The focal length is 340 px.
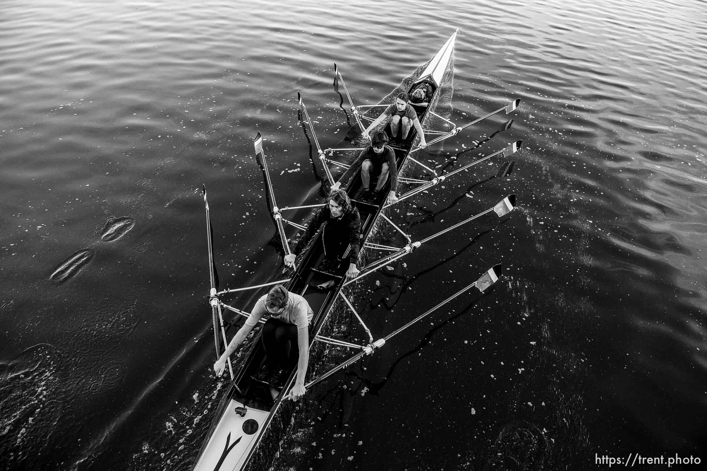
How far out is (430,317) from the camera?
6652 millimetres

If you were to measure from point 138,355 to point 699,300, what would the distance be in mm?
10872

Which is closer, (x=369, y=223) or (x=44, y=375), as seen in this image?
(x=44, y=375)

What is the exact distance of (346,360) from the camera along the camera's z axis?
5.59 m

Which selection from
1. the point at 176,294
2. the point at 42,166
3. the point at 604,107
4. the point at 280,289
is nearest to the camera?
the point at 280,289

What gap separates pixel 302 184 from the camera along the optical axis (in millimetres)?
9414

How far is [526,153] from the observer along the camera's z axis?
11289 millimetres

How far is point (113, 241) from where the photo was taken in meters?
7.49

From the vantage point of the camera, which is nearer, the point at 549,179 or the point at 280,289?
the point at 280,289

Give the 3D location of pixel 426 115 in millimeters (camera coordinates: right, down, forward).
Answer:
(2543, -4186, 11906)

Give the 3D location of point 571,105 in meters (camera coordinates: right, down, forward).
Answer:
(8.94, -5.35, 14.07)

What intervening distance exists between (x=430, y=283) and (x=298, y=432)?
380 centimetres

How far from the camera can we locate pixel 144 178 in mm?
9203

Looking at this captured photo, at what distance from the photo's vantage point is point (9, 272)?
6.72 meters

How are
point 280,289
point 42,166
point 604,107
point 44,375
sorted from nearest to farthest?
1. point 280,289
2. point 44,375
3. point 42,166
4. point 604,107

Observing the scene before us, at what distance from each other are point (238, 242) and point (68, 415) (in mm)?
3965

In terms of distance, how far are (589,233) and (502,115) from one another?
6.51 m

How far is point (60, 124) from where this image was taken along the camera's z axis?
35.7 feet

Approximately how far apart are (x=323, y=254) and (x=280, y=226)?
116 centimetres

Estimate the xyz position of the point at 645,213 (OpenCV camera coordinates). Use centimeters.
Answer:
(785, -59, 921)

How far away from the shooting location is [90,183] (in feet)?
29.1

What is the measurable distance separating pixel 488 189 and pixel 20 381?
34.9 feet
